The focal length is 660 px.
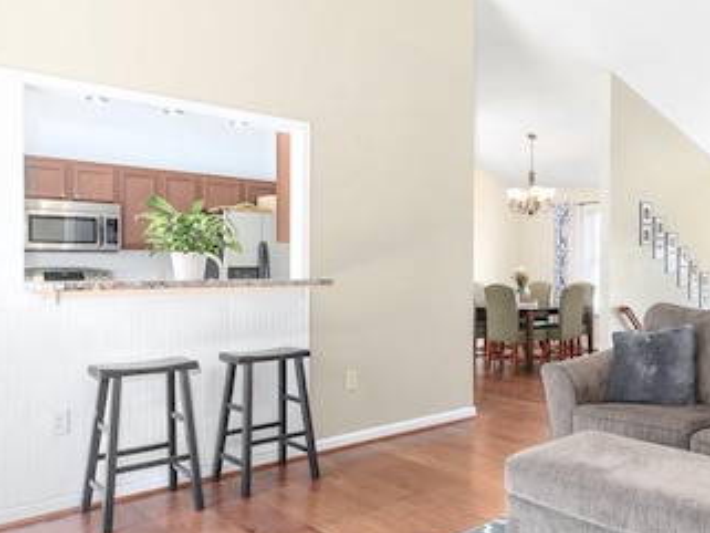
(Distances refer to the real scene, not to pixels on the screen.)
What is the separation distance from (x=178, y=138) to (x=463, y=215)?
10.3 ft

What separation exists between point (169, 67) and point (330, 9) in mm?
1164

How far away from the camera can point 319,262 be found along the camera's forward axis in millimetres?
4226

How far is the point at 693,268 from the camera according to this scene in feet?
23.9

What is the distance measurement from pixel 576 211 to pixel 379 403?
5.95 m

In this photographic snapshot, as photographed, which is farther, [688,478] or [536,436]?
[536,436]

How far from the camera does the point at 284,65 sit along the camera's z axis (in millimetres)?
4088

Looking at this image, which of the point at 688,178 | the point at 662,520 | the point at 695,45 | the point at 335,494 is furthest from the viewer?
the point at 688,178

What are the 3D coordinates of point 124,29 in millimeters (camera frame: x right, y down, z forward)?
(-1119, -1179, 3514)

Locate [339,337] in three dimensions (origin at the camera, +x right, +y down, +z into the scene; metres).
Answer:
(-0.08, 0.46, 4.32)

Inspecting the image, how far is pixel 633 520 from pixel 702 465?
1.27 feet

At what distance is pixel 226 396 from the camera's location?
3673 millimetres

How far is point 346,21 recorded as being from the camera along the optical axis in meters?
4.33

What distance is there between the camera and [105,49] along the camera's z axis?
3.46 m

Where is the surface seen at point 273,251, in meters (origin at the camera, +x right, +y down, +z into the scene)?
(-0.57, -0.11, 5.01)

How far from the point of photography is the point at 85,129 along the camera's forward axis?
6.24 m

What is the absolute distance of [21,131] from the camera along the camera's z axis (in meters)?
3.26

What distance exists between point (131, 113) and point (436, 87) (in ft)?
9.87

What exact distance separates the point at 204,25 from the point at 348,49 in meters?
0.97

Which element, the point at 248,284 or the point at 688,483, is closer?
the point at 688,483

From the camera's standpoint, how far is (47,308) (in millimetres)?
3361

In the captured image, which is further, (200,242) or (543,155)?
(543,155)

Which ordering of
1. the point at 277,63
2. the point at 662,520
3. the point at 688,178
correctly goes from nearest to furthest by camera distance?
the point at 662,520
the point at 277,63
the point at 688,178
